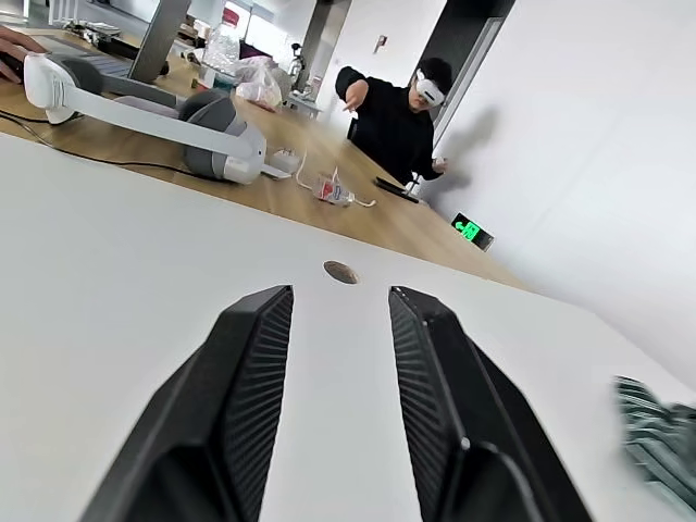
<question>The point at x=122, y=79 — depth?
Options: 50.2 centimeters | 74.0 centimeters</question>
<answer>50.2 centimeters</answer>
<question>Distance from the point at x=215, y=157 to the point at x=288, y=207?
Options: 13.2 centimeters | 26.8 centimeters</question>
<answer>13.2 centimeters</answer>
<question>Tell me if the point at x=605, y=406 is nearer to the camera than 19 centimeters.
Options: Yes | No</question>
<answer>No</answer>
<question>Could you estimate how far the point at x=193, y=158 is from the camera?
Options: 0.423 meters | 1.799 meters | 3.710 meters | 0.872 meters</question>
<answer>0.423 meters</answer>
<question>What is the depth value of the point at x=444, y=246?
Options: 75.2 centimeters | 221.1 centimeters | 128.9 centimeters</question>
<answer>75.2 centimeters</answer>
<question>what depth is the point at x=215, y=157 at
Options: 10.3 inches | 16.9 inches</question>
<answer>16.9 inches</answer>
